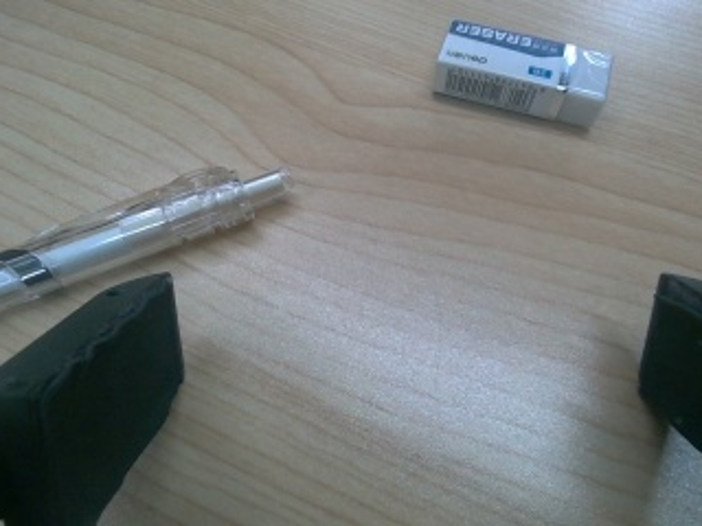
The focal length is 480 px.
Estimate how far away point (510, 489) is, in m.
0.089
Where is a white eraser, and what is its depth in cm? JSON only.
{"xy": [525, 71], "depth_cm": 12.0}
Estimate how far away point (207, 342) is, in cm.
10.1
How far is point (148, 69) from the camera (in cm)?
13.7
